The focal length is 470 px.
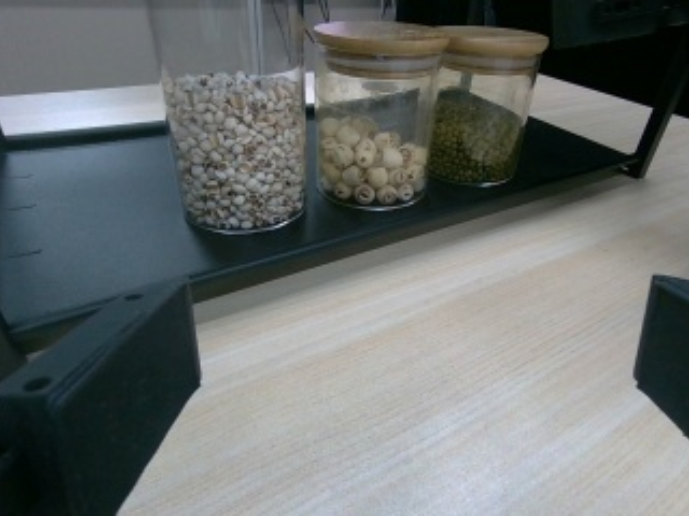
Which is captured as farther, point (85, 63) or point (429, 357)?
point (85, 63)

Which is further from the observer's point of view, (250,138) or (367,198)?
(367,198)

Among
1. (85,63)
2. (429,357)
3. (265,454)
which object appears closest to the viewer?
(265,454)

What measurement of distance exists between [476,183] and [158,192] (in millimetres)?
190

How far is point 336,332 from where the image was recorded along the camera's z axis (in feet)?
0.621

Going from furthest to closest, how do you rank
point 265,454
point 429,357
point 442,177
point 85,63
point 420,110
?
point 85,63
point 442,177
point 420,110
point 429,357
point 265,454

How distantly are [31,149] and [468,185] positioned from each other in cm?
27.8

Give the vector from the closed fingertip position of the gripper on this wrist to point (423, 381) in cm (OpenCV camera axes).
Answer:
(1.1, 3.8, 5.7)

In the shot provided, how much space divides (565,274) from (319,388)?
0.142 meters

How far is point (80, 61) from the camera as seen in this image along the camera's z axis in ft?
4.615

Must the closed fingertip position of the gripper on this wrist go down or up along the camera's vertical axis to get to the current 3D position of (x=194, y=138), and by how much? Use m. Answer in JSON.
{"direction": "up", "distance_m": 0.059}

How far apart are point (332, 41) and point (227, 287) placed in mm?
124

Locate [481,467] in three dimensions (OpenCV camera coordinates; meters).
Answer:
(0.042, 0.065, 0.141)

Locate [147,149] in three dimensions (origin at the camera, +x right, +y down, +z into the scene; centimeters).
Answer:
(-13.0, -7.2, 31.9)

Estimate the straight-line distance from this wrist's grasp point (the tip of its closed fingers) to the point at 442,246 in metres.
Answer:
0.139

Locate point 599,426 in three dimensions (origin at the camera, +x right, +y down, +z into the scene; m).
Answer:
(0.088, 0.058, 0.154)

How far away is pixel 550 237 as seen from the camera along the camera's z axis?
260 mm

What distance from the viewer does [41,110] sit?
0.401 meters

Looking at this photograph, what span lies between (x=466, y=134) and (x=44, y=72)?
1.496m

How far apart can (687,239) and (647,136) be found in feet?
0.303

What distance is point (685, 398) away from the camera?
0.079m

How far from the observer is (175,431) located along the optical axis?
5.91 inches

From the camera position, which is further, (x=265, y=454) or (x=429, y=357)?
(x=429, y=357)

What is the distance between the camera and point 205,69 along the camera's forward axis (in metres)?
0.190

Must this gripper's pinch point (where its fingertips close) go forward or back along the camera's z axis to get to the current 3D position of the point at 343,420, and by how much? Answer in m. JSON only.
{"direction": "forward", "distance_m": 0.042}

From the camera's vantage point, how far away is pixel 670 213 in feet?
0.957

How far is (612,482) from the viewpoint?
0.450 ft
